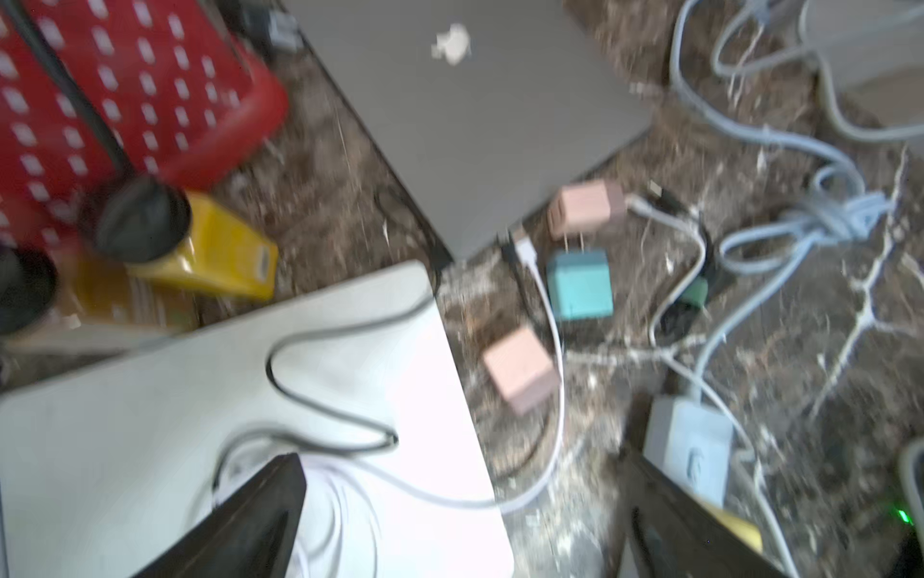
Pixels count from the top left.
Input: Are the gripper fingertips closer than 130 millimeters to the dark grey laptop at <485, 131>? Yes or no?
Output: no
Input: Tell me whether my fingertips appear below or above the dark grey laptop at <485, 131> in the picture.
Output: below
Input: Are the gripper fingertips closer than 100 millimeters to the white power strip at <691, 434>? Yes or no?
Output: no
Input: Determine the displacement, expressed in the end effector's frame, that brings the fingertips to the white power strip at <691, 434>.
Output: right: 160 millimeters; down: 96 millimeters; forward: 93 millimeters
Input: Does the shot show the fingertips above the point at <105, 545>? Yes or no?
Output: yes
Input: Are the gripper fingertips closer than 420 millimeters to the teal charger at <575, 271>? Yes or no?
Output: yes
